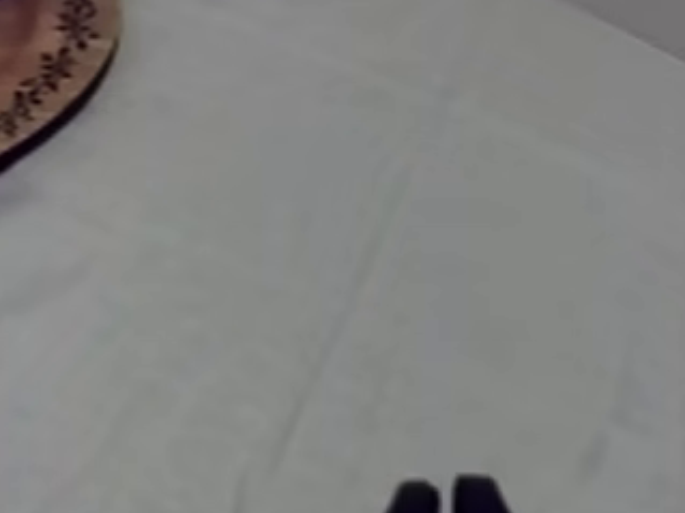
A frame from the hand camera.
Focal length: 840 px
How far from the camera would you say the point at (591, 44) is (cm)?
Seen from the camera, the point at (591, 44) lies at a depth of 57 cm.
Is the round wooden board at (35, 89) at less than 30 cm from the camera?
no
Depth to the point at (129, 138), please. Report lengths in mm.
From the lens, the point at (129, 138) is about 415 mm away.
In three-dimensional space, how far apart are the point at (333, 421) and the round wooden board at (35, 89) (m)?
A string stretched from the point at (333, 421) to the round wooden board at (35, 89) would measure 0.25 m.
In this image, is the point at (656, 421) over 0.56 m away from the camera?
no
